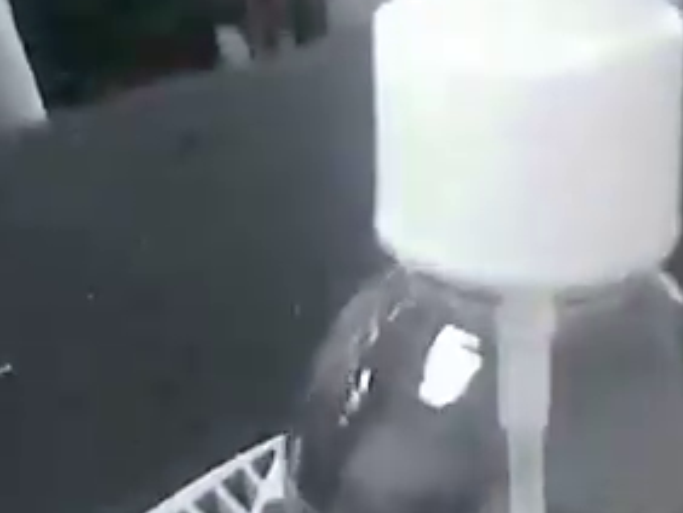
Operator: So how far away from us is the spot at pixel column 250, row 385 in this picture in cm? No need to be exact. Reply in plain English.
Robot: Maybe 25 centimeters.
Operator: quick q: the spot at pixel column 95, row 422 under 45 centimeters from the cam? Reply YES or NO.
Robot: YES.
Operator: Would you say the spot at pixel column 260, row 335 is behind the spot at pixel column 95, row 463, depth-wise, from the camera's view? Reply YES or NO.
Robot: YES.
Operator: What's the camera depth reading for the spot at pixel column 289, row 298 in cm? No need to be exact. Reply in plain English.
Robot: The camera is 29 centimeters from the spot at pixel column 289, row 298.
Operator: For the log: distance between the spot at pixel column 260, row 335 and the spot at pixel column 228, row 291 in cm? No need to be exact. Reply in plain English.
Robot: That's roughly 2 centimeters.
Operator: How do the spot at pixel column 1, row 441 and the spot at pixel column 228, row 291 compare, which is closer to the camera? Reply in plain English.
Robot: The spot at pixel column 1, row 441 is nearer the lens.
